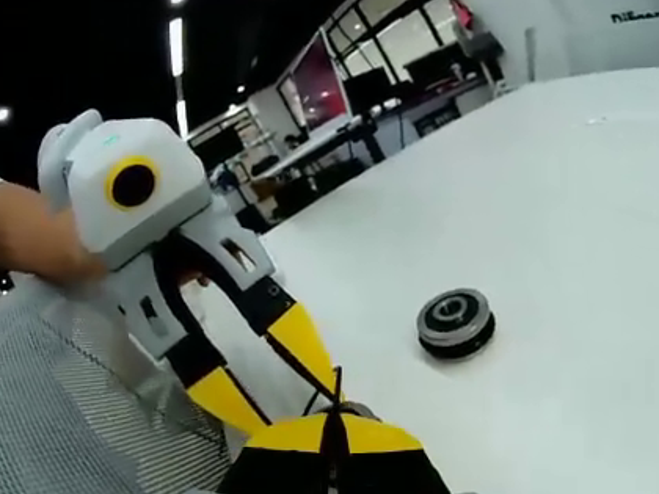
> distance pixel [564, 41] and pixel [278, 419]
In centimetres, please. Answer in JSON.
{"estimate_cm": 228.2}
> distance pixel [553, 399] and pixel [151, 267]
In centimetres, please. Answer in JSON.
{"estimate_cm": 20.7}
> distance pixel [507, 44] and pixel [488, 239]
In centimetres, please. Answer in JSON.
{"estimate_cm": 227.1}
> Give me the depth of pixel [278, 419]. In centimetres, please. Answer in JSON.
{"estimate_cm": 18.1}
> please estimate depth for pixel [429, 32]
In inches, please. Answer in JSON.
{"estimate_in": 111.1}
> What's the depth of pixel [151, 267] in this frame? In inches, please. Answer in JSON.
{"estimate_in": 6.3}
